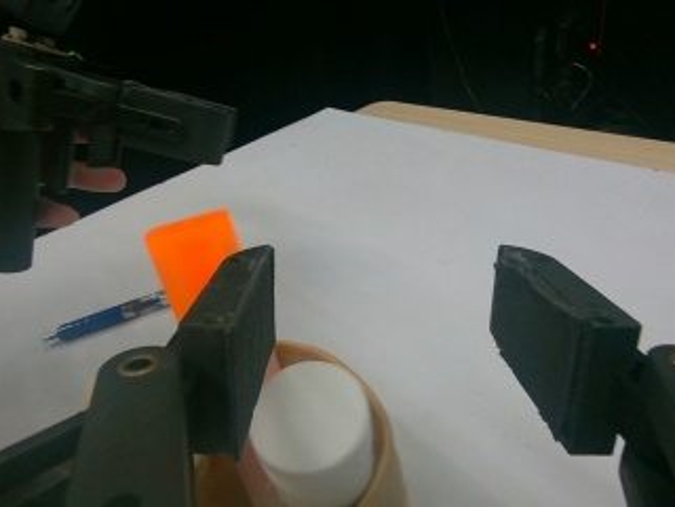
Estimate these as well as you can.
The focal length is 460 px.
Please report the distance between the lens and the holder seen at (382, 444). [cm] Leave out the unit.
11.7
How far off is the orange marker seen at (193, 254) from whoever took this picture? [cm] Leave out the unit.
11.1
The white-topped cylinder seen at (313, 423) further away than the blue pen seen at (110, 315)? Answer yes or no.
no
The spot at (300, 214) is how far from the white-topped cylinder seen at (313, 423)? [cm] Leave out the unit.
29.4
Would you say the spot at (300, 214) sits under 16 cm away from the camera? Answer yes or no.
no
Which sits further from the lens, the spot at (374, 45) or the spot at (64, 358)?
spot at (374, 45)
Guess how far the spot at (228, 157) is from the lens. [cm] Leave out the unit.
53.0
What distance separates the spot at (178, 296) from the camera? [cm] Leave out the unit.
10.9
